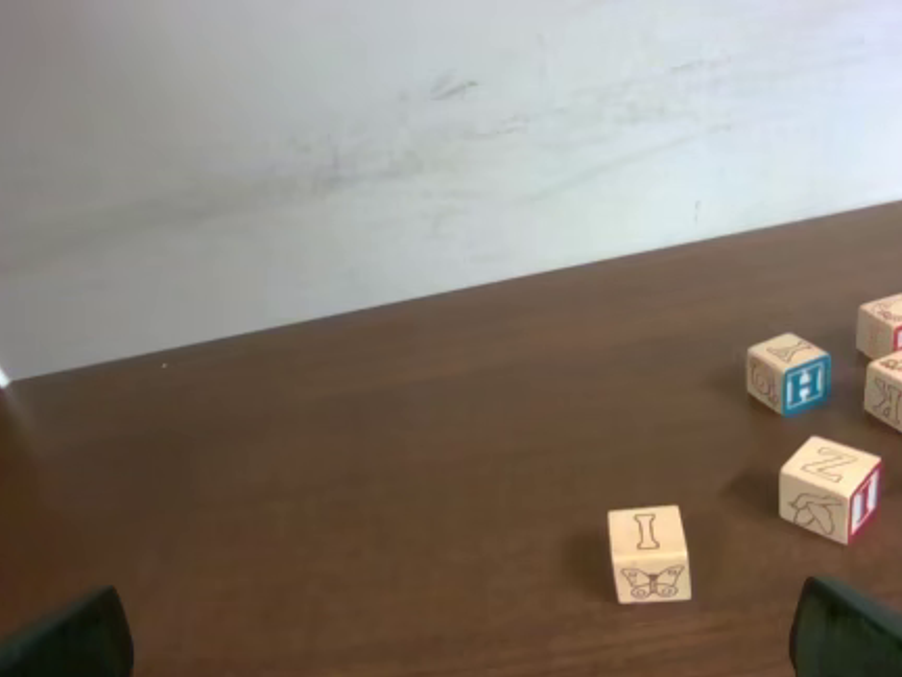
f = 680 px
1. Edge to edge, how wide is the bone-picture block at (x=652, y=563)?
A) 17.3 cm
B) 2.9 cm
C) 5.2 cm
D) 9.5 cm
B
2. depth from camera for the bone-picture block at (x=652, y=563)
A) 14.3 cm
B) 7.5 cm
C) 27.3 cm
C
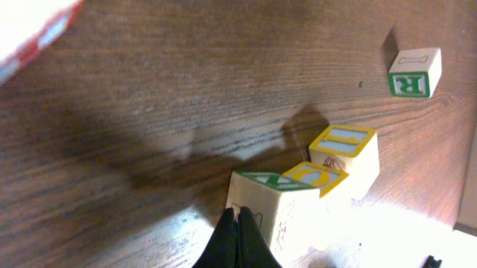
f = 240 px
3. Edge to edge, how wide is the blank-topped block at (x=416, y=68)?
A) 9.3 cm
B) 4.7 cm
B
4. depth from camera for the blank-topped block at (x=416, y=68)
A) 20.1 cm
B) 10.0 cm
A
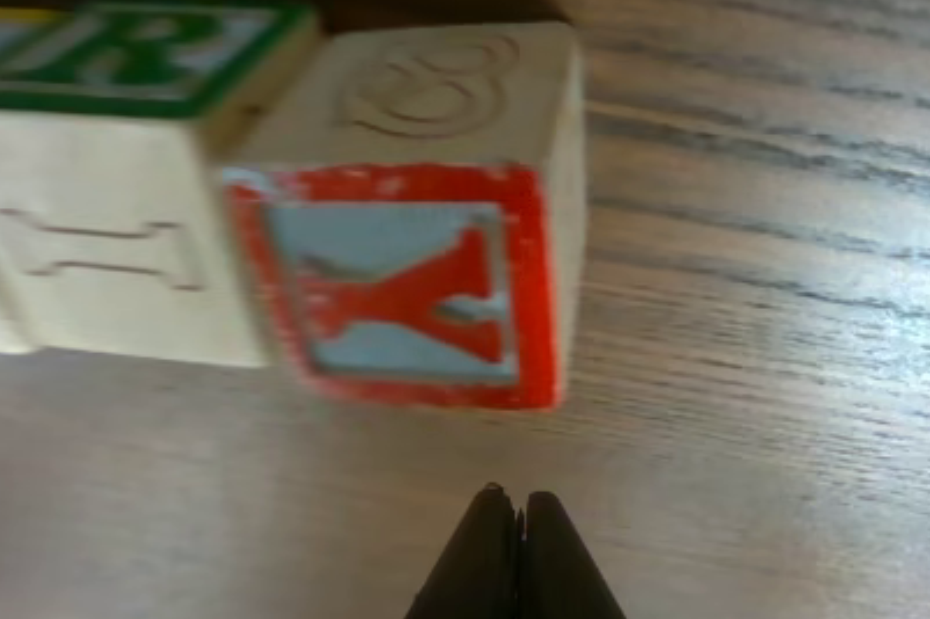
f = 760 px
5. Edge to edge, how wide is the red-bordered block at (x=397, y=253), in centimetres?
2.8 cm.
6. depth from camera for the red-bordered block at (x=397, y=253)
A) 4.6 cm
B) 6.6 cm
B
